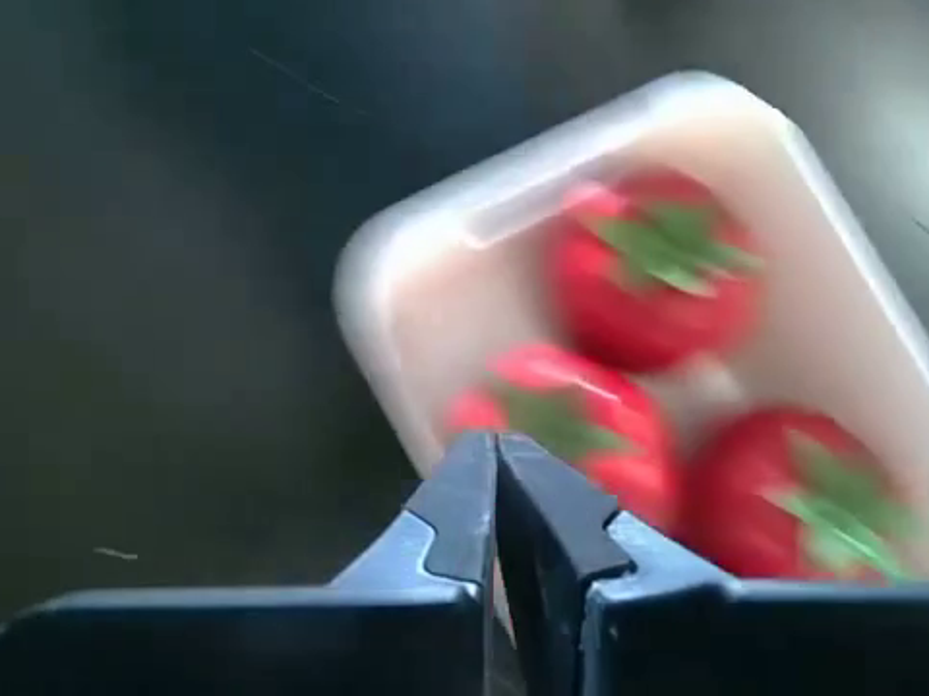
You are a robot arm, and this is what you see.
Question: the tomato @ <653, 269> how wide
Reply in plain English.
Answer: The tomato @ <653, 269>: about 62mm.

Question: Tell me the distance from the viewpoint to the tomato @ <653, 269>. Reply in plain English.
Answer: 181mm, roughly.

